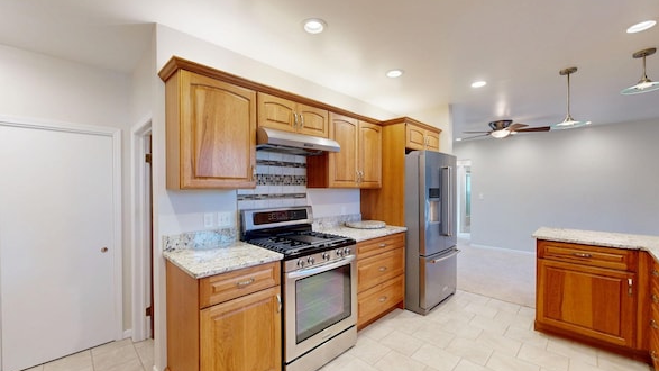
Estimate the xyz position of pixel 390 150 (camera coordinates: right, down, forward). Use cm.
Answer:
(70, -41, 335)

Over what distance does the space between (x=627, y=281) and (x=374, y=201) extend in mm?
2246

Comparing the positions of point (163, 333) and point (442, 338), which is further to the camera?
point (442, 338)

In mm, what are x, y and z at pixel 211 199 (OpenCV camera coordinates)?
(-940, 114, 2229)

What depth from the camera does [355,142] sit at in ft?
10.1

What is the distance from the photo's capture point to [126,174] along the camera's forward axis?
2.63 meters

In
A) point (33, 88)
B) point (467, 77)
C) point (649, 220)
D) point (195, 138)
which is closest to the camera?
point (195, 138)

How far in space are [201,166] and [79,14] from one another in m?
1.26

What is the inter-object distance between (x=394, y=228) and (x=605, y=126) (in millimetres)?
4919

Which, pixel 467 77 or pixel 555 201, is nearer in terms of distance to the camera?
pixel 467 77

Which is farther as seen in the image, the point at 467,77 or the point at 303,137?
the point at 467,77

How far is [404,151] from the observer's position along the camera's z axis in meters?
3.25

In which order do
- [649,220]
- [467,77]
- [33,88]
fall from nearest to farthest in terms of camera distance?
[33,88], [467,77], [649,220]

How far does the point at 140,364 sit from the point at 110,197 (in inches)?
57.5

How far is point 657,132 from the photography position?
4804 millimetres

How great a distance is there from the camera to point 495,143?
6309 millimetres

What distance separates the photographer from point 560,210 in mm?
5609

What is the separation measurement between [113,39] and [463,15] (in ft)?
8.35

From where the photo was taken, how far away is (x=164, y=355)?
6.58ft

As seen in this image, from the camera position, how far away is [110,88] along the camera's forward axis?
2.57 m

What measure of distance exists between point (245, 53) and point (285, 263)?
181 cm

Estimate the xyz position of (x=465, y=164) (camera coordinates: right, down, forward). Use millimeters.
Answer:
(3299, -498, 7024)

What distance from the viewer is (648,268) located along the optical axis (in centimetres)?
220
